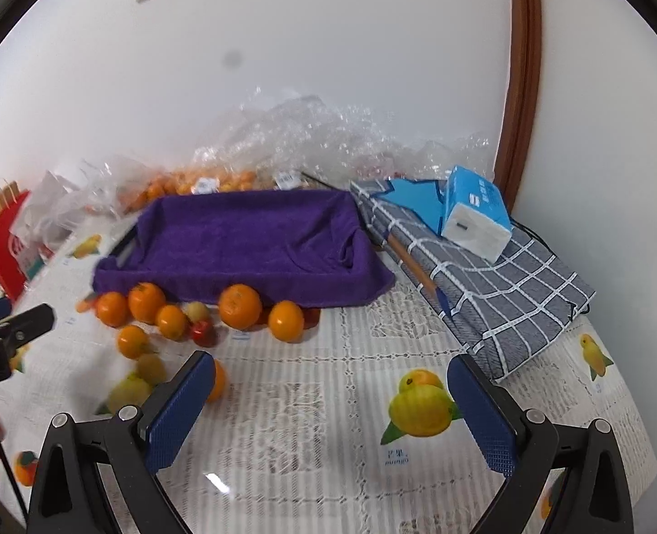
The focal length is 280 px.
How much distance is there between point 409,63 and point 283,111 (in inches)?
10.78

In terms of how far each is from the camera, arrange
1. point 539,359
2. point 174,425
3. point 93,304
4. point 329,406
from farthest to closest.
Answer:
point 93,304, point 539,359, point 329,406, point 174,425

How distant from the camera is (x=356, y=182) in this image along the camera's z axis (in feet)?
1.32

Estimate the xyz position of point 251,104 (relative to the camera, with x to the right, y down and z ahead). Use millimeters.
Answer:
(-154, -326, 478)

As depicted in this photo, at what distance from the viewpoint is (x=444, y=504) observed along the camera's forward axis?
0.418ft

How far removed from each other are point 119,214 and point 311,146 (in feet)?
1.34

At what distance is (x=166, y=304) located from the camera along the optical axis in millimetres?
255

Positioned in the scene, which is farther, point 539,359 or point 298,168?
point 298,168

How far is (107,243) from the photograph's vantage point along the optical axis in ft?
1.21

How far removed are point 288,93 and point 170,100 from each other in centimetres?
25.9

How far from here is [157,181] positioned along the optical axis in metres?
0.48

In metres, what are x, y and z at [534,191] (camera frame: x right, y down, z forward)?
(0.453, -0.170, 0.480)

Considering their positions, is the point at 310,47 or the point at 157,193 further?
the point at 157,193

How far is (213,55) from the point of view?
0.40 metres

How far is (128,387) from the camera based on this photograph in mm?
186

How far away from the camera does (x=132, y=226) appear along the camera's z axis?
0.34m

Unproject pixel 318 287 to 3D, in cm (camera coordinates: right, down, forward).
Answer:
(-1.0, 2.0, 26.6)

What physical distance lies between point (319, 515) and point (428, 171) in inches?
21.93

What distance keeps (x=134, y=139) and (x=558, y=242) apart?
941 millimetres

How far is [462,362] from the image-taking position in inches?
3.80

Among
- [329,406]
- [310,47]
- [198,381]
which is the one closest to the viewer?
[198,381]

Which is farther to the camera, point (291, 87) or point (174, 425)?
point (291, 87)

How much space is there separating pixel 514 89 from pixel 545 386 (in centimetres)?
59.6
